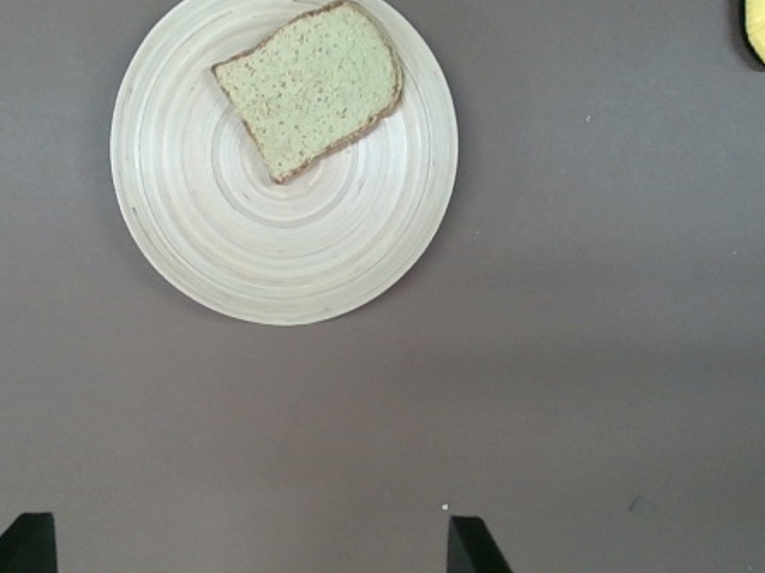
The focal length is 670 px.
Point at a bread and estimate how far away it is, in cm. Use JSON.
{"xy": [316, 83], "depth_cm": 56.8}
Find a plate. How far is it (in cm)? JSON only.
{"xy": [297, 253], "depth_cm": 61.1}
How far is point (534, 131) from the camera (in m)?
0.606
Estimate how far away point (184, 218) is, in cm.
60.5
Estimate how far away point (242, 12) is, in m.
0.568
